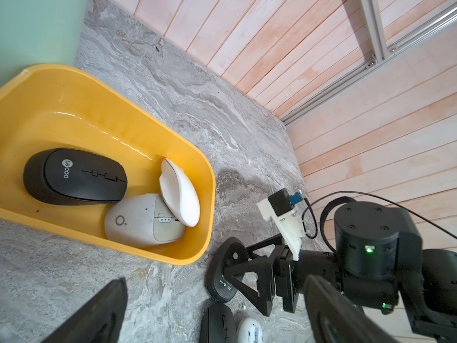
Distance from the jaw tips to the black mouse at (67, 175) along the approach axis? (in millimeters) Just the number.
115
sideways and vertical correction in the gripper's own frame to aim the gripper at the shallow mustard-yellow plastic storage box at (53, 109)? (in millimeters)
left: 199, then up: 50
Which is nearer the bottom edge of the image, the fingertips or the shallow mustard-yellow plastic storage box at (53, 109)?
the fingertips
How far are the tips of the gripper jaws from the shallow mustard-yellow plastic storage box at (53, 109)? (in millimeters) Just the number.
276
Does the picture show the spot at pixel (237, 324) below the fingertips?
yes
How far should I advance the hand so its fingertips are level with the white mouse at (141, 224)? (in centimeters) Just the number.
11.7
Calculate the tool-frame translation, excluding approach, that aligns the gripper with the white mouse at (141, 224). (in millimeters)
left: 88, then down: 64
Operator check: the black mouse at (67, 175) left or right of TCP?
left
